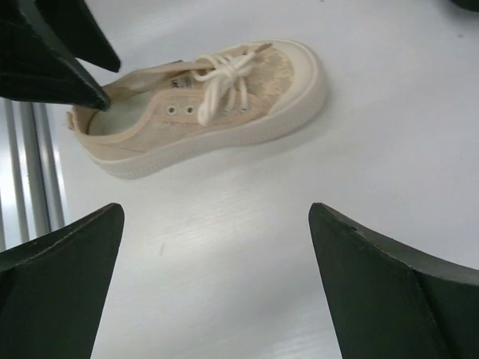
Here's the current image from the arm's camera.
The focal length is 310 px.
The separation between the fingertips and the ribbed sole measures 165 mm.
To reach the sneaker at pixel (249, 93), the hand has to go right.
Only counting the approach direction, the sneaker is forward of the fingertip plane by 144 mm.
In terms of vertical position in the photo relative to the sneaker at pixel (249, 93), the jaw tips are further down.
